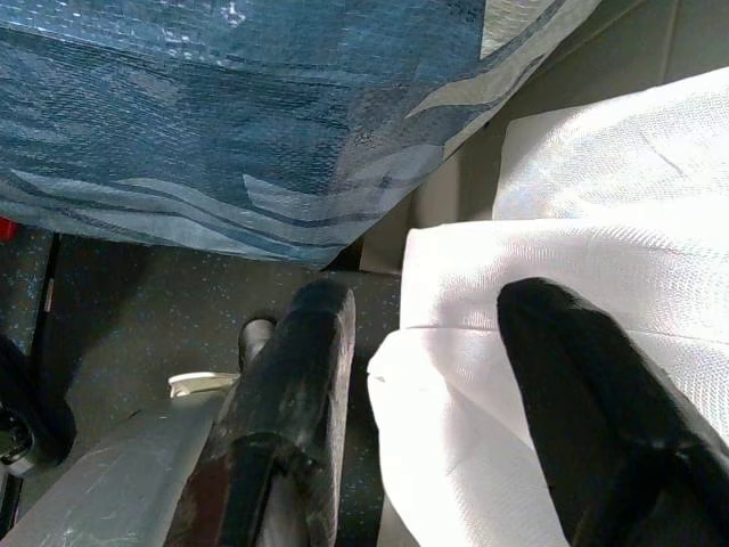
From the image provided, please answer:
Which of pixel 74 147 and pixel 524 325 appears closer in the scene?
pixel 524 325

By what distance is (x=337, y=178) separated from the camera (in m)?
0.231

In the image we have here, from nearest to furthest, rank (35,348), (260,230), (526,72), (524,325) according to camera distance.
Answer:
(524,325)
(526,72)
(260,230)
(35,348)

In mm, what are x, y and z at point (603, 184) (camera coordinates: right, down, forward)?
(103, -36, 196)

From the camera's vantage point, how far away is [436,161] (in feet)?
0.826

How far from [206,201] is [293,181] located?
0.069 metres

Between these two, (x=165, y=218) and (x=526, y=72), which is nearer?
(x=526, y=72)

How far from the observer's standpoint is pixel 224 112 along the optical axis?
168 mm

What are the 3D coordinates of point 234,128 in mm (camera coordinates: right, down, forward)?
(-50, -54, 178)

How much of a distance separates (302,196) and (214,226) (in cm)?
12.1

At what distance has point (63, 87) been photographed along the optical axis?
0.164m

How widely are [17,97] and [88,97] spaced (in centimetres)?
2.9

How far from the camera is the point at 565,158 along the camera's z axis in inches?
8.53

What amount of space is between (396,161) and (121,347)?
21.30 inches

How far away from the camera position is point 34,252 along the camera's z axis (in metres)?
0.595

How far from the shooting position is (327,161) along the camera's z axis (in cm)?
20.9

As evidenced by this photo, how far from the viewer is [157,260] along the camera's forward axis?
62.0 centimetres

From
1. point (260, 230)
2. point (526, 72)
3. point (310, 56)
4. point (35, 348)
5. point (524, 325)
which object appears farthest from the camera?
point (35, 348)

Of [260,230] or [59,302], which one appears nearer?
[260,230]

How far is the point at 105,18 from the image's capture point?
0.423 feet

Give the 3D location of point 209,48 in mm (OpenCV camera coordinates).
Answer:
(-46, -65, 137)

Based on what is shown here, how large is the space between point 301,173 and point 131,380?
538 mm
